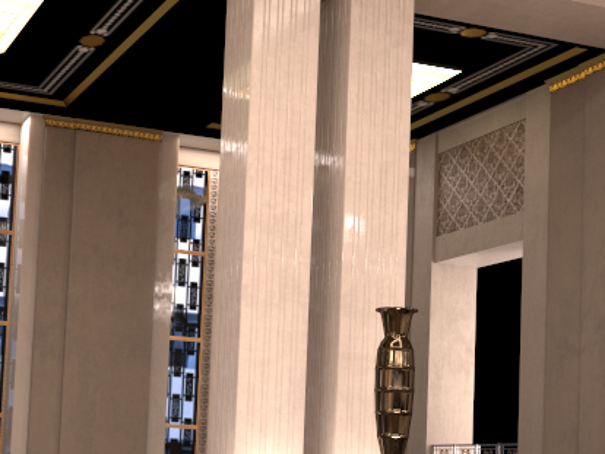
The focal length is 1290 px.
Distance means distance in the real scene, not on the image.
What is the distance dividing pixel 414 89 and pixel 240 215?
17.3ft

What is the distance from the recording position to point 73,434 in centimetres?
1785

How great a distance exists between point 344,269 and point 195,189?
7.83 metres

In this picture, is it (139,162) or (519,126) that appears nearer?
(519,126)

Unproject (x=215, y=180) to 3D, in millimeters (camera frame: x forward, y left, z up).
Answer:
(20175, 1360, 719)

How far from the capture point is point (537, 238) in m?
16.4

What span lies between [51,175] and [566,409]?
7855 mm

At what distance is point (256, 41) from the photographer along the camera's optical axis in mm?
12511

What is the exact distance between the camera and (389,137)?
42.6 ft

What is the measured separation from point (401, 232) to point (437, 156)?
622 cm

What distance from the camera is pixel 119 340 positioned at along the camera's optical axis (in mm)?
18381

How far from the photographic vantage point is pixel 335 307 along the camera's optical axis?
41.2ft

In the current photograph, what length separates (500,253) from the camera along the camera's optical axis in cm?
1772

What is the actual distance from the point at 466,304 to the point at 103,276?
522 centimetres

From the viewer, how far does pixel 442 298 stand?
18.6 m

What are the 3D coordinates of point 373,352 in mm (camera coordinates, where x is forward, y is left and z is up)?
(12525, -678, -1217)

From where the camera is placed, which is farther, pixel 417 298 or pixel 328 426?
pixel 417 298

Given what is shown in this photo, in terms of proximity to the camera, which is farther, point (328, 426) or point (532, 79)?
point (532, 79)

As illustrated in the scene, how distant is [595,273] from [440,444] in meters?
4.10

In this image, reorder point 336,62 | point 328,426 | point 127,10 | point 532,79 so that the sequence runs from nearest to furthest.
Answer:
point 328,426 < point 336,62 < point 127,10 < point 532,79

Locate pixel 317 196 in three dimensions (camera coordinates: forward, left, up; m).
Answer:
(13.21, -0.14, 0.30)

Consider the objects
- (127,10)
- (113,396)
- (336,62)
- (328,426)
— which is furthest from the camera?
(113,396)

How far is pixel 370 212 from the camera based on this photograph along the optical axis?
1276cm
